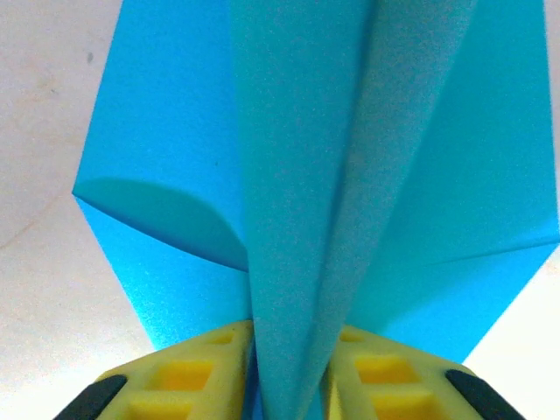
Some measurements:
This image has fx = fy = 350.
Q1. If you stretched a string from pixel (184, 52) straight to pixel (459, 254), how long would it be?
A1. approx. 8.1cm

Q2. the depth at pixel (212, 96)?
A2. approx. 7.4cm

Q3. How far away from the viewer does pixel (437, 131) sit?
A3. approx. 7.8cm

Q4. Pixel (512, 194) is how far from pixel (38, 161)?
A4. approx. 11.5cm

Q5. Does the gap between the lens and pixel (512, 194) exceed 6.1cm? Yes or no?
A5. yes

